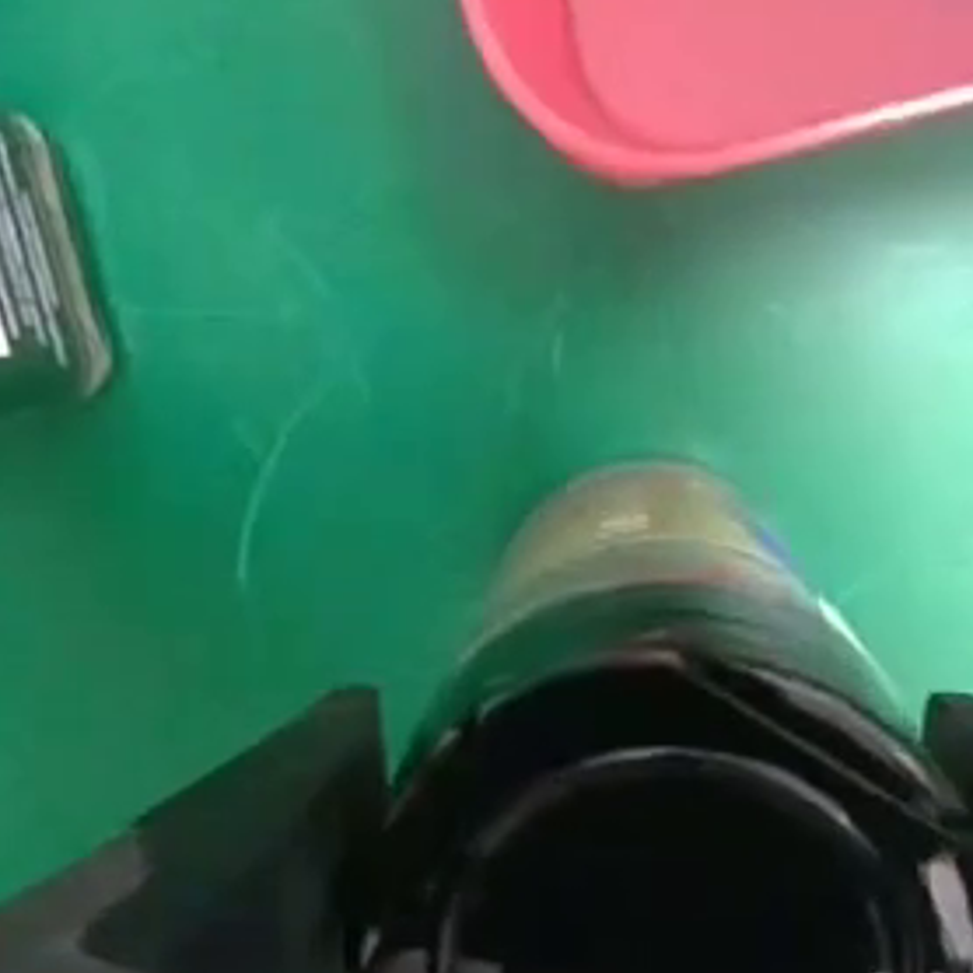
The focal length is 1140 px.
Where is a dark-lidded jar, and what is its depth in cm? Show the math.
Position in the image: (666, 939)
Edge pixels: (393, 813), (960, 813)
Apparent size = 960 − 393 = 567 px
Physical size ≈ 4.0 cm
Depth = focal length × physical size ÷ apparent size = 1140 × 4.0 ÷ 567 = 8.0 cm
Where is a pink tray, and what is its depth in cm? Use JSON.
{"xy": [715, 40], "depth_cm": 15.6}
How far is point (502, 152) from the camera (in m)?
0.166
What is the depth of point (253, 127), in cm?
16.8
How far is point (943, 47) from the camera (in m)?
0.154
